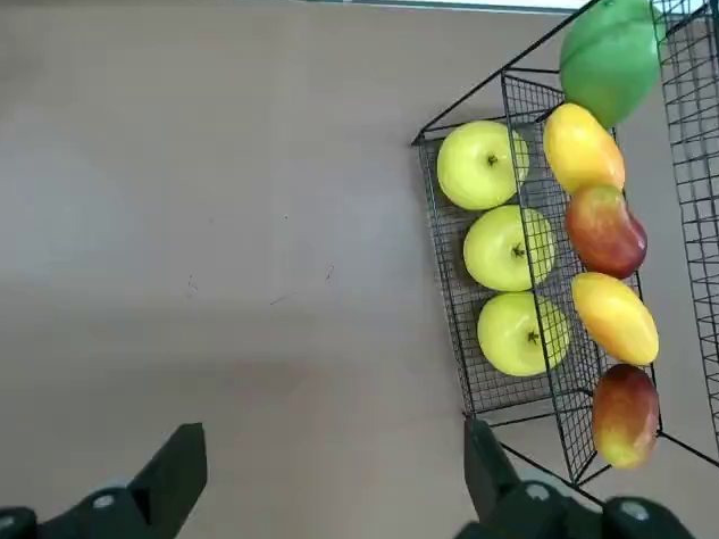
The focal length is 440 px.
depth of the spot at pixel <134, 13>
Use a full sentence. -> In this image, the depth of the spot at pixel <134, 13> is roughly 60.5 cm.
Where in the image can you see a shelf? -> <488, 388>
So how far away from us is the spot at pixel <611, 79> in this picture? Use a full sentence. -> From the look of it, the spot at pixel <611, 79> is 37.0 cm from the camera.
